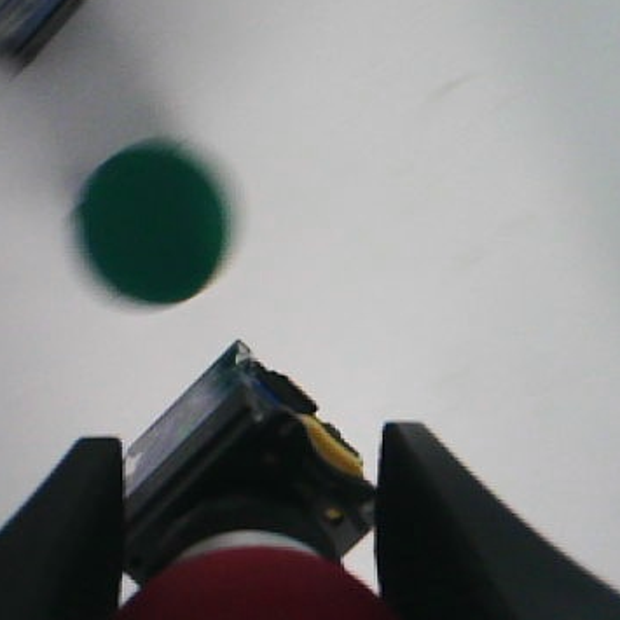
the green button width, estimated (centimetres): 3.5
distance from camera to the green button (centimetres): 20.5
